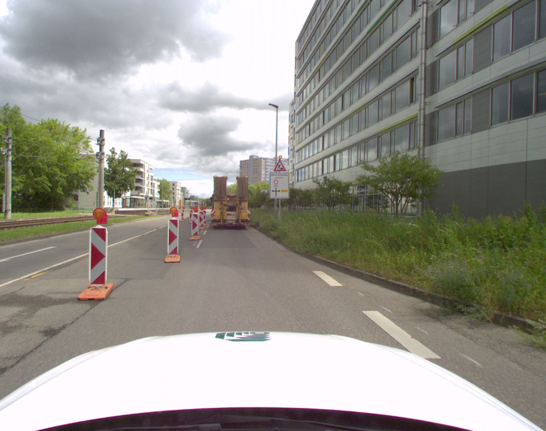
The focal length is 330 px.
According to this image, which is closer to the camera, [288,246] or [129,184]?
[288,246]

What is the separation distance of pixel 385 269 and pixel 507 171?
46.7ft

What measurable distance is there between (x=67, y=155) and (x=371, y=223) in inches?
2325

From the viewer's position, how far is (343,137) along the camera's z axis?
124ft

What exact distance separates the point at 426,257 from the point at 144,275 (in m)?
5.64

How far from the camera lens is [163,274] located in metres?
7.42

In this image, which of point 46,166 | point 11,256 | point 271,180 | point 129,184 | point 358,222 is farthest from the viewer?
point 129,184

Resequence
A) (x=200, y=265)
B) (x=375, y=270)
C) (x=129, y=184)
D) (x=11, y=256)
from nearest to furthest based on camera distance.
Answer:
(x=375, y=270), (x=200, y=265), (x=11, y=256), (x=129, y=184)

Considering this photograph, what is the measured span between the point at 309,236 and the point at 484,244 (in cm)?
570

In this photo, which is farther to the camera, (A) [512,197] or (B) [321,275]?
(A) [512,197]

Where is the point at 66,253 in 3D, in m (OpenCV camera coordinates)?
(-6.59, 1.21, 9.97)

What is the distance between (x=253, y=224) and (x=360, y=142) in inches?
624

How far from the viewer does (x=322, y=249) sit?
32.1 feet

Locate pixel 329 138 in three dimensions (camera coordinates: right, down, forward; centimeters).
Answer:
(688, -973, 4293)

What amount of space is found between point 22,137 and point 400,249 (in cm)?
5413

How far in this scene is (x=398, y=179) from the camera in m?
13.9

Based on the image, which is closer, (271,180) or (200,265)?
(200,265)

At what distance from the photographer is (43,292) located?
17.9ft

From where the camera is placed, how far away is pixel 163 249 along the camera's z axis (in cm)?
1126

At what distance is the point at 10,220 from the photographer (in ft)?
89.1

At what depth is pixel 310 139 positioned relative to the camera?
51157mm

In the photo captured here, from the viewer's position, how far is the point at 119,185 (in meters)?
68.2

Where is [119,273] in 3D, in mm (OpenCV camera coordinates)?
(-3515, 1307, 7267)
